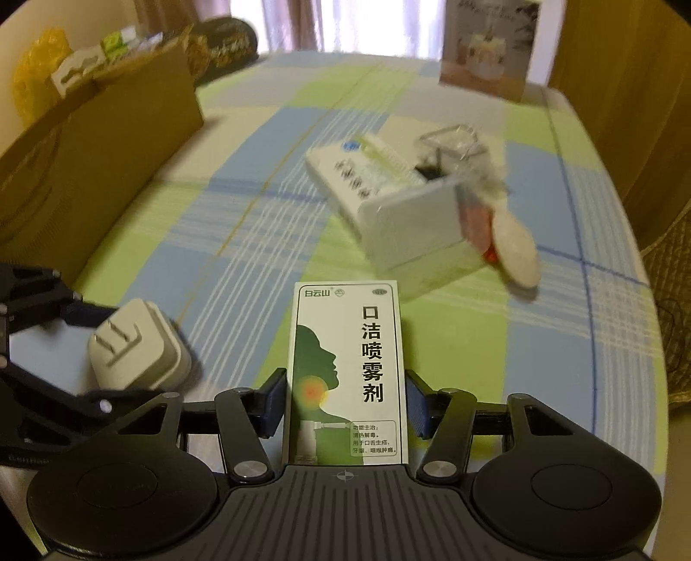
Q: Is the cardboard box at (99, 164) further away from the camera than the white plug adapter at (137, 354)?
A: Yes.
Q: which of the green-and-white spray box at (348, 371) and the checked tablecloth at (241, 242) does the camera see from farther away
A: checked tablecloth
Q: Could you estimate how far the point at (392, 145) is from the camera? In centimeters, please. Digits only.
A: 31.2
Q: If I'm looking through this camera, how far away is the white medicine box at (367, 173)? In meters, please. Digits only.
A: 0.249
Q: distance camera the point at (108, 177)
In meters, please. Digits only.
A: 0.249
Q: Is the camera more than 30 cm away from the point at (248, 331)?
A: No.
